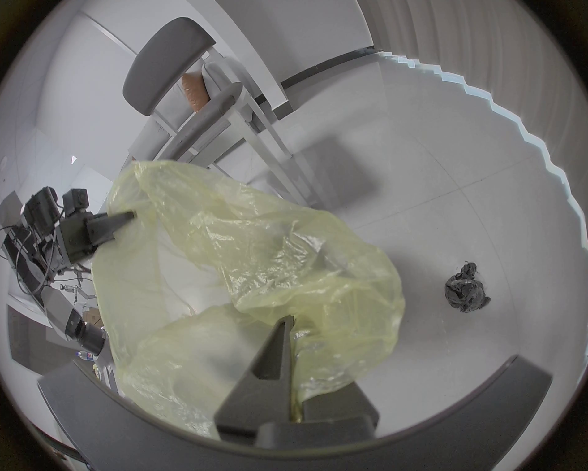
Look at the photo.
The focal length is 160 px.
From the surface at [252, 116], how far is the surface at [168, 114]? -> 99.4 cm.
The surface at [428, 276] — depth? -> 32.9 cm.
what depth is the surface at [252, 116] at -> 99.9 cm.
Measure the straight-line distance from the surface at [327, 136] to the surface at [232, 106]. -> 59.2 cm.
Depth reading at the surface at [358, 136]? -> 61.9 cm.
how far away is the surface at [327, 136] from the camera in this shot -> 71.2 cm.
